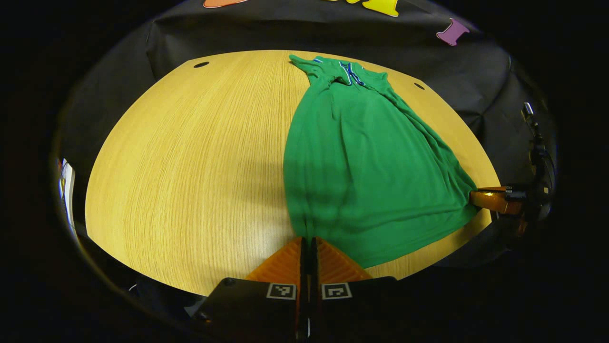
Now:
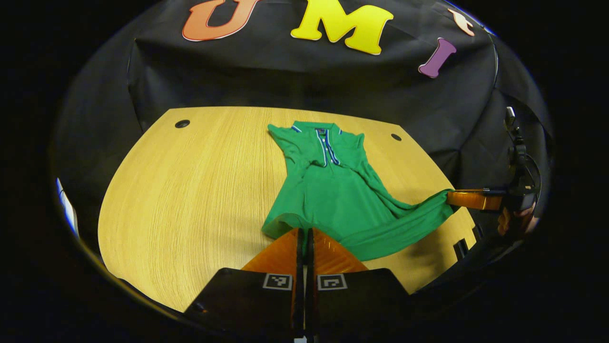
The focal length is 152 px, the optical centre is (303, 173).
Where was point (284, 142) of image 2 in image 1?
[307, 65]
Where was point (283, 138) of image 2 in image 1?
[305, 62]
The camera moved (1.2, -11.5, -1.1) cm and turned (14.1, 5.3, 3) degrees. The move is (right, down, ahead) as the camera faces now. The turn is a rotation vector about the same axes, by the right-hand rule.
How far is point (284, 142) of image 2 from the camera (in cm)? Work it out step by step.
Match in image 1: (307, 65)
Lens distortion: too large to triangulate
Depth ≈ 32.2 cm
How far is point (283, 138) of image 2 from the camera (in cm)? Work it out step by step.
Match in image 1: (305, 62)
Lens distortion: too large to triangulate
Depth ≈ 32.4 cm
